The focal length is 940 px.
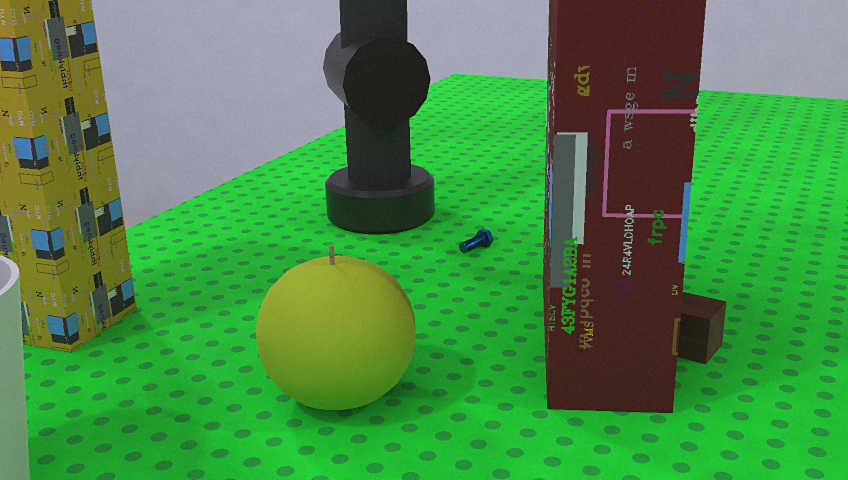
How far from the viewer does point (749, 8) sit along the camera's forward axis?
2736 millimetres

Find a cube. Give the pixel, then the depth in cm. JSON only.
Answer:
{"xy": [700, 327], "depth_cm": 52.2}

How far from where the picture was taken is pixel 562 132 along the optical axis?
43.3cm

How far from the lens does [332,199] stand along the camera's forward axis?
2.415 feet

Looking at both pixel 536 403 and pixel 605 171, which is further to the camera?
pixel 536 403

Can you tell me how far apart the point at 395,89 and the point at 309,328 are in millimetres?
291

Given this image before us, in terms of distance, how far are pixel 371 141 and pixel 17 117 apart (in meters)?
0.276

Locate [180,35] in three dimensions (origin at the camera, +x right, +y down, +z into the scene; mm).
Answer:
(-777, -653, 3016)

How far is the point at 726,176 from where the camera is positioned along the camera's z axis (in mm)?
846

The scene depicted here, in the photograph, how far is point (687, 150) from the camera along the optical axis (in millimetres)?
430

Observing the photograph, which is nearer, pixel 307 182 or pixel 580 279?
pixel 580 279

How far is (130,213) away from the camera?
327.3 cm

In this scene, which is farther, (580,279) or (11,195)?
(11,195)

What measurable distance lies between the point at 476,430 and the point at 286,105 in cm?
267.4

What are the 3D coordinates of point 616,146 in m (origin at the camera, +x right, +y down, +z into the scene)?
(0.088, -0.043, 0.433)

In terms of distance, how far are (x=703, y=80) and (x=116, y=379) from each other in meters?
2.573

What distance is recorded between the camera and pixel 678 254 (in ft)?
1.472

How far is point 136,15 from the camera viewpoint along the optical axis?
3.013m
